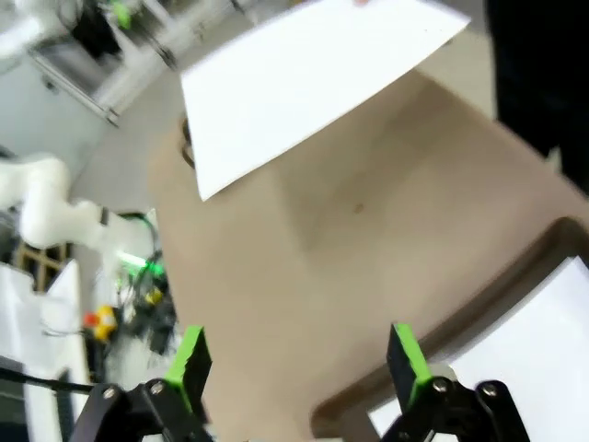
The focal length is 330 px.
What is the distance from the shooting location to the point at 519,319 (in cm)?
28.8

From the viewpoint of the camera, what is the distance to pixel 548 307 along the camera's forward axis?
0.275m

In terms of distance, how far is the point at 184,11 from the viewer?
335.6cm

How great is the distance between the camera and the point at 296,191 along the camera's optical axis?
1.716 ft

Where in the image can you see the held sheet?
(304, 83)

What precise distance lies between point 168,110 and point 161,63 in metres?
1.307

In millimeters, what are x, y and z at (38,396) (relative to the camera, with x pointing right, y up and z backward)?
(-961, -616, -849)

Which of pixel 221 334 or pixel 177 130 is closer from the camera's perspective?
pixel 221 334

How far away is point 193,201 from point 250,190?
146mm

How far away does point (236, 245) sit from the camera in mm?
541

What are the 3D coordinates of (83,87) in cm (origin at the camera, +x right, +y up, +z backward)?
(-272.2, 184.3, -334.1)

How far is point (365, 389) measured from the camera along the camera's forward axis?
1.096 ft

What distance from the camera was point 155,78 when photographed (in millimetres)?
3686

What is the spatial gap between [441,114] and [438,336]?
322mm

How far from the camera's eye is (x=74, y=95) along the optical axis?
3304 millimetres

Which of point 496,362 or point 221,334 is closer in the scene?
point 496,362

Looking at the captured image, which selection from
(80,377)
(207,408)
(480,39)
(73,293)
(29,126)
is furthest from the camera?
(29,126)

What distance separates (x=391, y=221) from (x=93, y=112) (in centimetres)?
452.6
